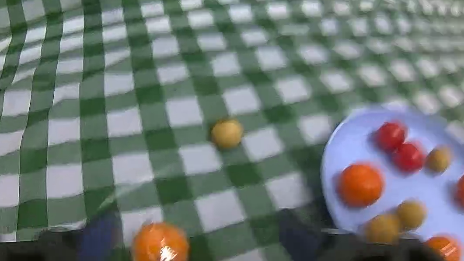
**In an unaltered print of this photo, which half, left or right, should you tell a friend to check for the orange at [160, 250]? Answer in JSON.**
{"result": "left"}

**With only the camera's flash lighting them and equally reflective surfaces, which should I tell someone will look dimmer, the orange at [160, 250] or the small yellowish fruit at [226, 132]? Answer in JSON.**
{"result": "the small yellowish fruit"}

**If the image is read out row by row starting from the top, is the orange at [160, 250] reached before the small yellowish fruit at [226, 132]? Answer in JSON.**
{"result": "no"}

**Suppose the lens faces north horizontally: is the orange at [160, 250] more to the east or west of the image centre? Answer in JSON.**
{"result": "west"}

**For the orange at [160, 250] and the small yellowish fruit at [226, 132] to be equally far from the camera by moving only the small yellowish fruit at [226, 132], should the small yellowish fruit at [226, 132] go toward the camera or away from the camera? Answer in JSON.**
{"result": "toward the camera"}

